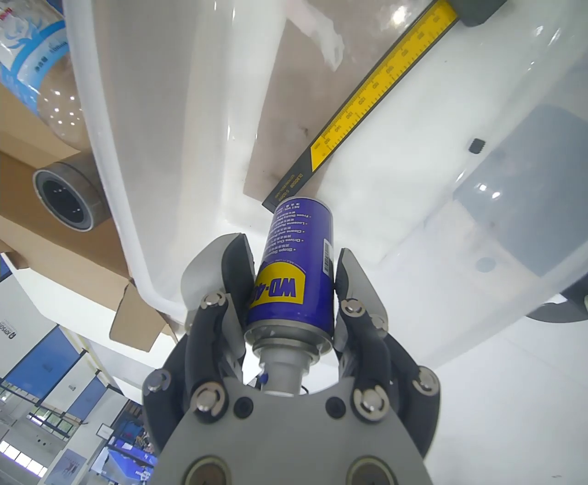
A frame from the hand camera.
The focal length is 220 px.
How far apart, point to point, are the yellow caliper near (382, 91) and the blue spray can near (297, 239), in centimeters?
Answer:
9.8 centimeters
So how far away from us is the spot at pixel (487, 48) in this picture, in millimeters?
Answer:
103 millimeters
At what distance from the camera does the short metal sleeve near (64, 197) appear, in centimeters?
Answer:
15.8 centimeters
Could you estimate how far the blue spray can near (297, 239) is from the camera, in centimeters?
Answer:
12.6 centimeters
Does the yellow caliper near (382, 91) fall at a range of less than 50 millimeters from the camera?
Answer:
no
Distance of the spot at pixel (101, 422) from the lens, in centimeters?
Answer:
430.1 centimeters
